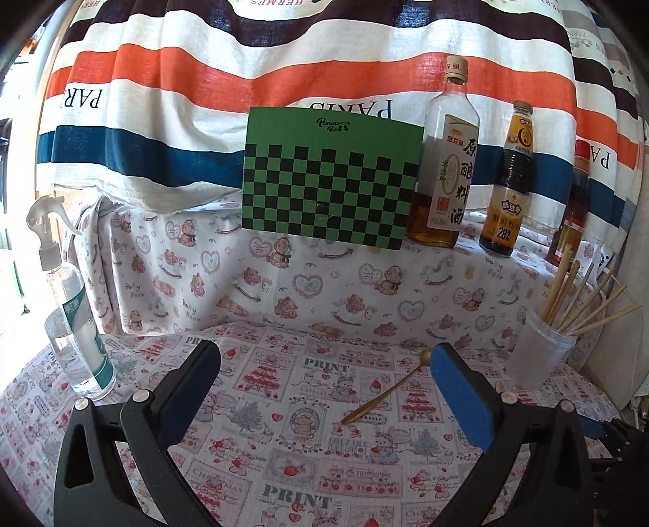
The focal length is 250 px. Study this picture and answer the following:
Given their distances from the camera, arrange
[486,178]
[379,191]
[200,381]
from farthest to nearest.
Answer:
[486,178] → [379,191] → [200,381]

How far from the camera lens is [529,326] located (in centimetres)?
24.7

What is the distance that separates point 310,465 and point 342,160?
0.28 m

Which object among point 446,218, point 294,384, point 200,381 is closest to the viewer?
point 200,381

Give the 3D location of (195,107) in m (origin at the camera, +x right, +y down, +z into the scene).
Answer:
(-0.170, -0.218, 0.248)

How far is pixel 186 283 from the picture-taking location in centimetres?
32.4

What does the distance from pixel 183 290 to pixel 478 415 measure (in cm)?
37.3

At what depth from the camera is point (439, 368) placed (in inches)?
3.72

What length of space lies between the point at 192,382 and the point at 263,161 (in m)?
0.21

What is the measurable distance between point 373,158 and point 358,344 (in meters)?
0.24

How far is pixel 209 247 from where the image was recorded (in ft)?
0.98

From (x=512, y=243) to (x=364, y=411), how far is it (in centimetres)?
31.4

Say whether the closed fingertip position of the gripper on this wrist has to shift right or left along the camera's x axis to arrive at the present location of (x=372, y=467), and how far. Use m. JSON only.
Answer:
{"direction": "right", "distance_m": 0.043}

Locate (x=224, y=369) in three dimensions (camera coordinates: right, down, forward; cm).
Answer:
(-11.2, 11.3, 25.3)

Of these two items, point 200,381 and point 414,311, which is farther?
point 414,311

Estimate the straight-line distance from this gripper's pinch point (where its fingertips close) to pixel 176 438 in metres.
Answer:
0.09

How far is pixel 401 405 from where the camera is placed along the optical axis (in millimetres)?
235

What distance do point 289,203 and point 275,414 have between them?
0.698ft

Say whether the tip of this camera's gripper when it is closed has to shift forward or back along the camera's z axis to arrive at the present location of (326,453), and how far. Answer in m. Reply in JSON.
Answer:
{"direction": "forward", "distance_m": 0.048}

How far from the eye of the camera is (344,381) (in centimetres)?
26.5

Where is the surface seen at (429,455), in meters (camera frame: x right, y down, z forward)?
(0.102, 0.178, 0.174)

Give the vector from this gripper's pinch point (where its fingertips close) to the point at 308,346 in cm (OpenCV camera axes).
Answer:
(-1.8, 6.4, 18.5)

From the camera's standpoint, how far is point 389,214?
241 mm

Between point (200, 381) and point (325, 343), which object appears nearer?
point (200, 381)

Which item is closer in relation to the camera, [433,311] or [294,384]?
[294,384]

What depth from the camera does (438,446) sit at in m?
0.18

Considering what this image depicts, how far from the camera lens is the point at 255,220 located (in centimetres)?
25.8
